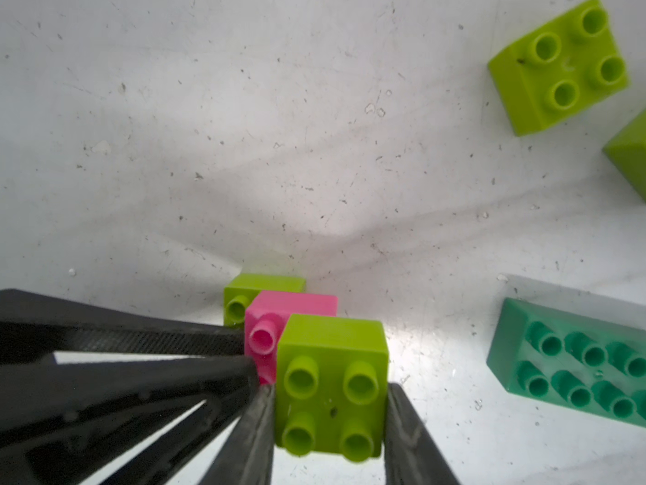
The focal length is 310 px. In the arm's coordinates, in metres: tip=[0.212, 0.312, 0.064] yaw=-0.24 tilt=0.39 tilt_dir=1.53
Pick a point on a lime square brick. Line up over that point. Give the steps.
Lime square brick: pixel (332, 356)
Spot straight below the gripper: (335, 400)
Gap right in the image ~ 0.000 m
Gap up in the image ~ 0.018 m
Image right, in the arm's axes = (cos(yaw), sin(yaw)) = (cos(-0.24), sin(-0.24)) = (0.971, -0.238)
Image up, in the arm's axes = (-sin(yaw), cos(yaw)) = (0.238, 0.971)
Move = gap right * image right + gap up * image up = 0.000 * (0.971, -0.238) + 0.018 * (0.238, 0.971) = (0.004, 0.017) m
Goal = tip + move = (0.212, 0.312) + (0.004, 0.017) = (0.216, 0.329) m
Distance to move = sqrt(0.004**2 + 0.017**2) = 0.017 m
Lined up before the move (within 0.02 m)? 0.017 < 0.02, so yes
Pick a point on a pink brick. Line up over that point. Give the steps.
Pink brick: pixel (274, 306)
Spot straight below the gripper: (335, 400)
Gap right in the image ~ -0.024 m
Gap up in the image ~ 0.022 m
Image right, in the arm's axes = (cos(yaw), sin(yaw)) = (cos(-0.24), sin(-0.24)) = (0.971, -0.238)
Image up, in the arm's axes = (-sin(yaw), cos(yaw)) = (0.238, 0.971)
Move = gap right * image right + gap up * image up = -0.024 * (0.971, -0.238) + 0.022 * (0.238, 0.971) = (-0.018, 0.027) m
Goal = tip + move = (0.212, 0.312) + (-0.018, 0.027) = (0.194, 0.339) m
Distance to move = sqrt((-0.018)**2 + 0.027**2) = 0.032 m
Lined up before the move (within 0.02 m)? 0.032 >= 0.02, so no
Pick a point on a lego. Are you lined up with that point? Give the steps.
Lego: pixel (589, 365)
Spot straight below the gripper: (335, 400)
Gap right in the image ~ 0.093 m
Gap up in the image ~ 0.001 m
Image right, in the arm's axes = (cos(yaw), sin(yaw)) = (cos(-0.24), sin(-0.24)) = (0.971, -0.238)
Image up, in the arm's axes = (-sin(yaw), cos(yaw)) = (0.238, 0.971)
Move = gap right * image right + gap up * image up = 0.093 * (0.971, -0.238) + 0.001 * (0.238, 0.971) = (0.091, -0.021) m
Goal = tip + move = (0.212, 0.312) + (0.091, -0.021) = (0.303, 0.291) m
Distance to move = sqrt(0.091**2 + (-0.021)**2) = 0.093 m
Lined up (within 0.02 m)? 0.093 >= 0.02, so no
